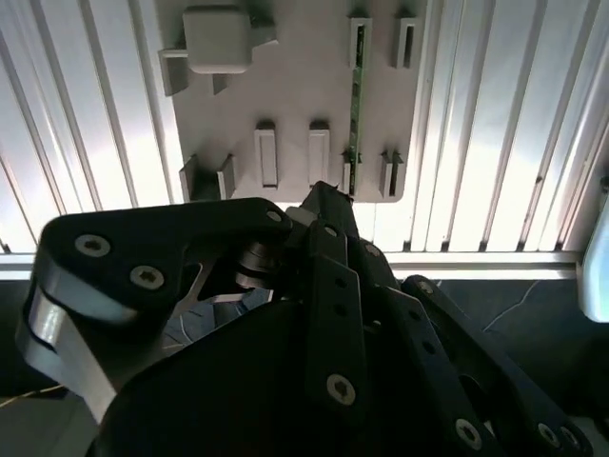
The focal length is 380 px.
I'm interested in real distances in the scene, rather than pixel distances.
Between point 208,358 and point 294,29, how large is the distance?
288 mm

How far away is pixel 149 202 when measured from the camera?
380 mm

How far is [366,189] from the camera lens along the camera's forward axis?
0.36 metres

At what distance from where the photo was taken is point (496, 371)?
0.10 m

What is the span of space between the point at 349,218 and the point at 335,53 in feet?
0.66

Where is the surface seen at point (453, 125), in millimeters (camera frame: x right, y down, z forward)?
(133, -89, 333)

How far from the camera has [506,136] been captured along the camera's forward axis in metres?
0.34

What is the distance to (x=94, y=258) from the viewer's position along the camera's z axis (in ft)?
0.24

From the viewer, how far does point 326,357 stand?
2.83 inches

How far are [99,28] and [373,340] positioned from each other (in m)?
0.34

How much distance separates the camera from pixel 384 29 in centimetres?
29.2

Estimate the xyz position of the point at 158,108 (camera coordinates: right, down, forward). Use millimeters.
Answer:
(-129, -105, 334)

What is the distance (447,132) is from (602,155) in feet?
0.48

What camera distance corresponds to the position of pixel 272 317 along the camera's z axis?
8.5 centimetres

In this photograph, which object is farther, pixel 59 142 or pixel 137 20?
pixel 59 142

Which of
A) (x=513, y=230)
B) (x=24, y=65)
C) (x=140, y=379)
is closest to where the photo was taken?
(x=140, y=379)

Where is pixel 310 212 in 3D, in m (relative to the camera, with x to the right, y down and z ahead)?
(0.003, -0.005, 0.140)

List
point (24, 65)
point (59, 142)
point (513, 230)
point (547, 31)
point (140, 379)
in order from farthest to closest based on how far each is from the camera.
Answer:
point (513, 230)
point (59, 142)
point (24, 65)
point (547, 31)
point (140, 379)

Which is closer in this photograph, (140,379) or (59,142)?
(140,379)

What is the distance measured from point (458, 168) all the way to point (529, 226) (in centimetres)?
10.8

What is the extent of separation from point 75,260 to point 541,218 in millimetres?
418

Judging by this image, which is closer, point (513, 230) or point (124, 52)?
point (124, 52)

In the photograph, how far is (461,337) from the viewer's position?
0.11 m
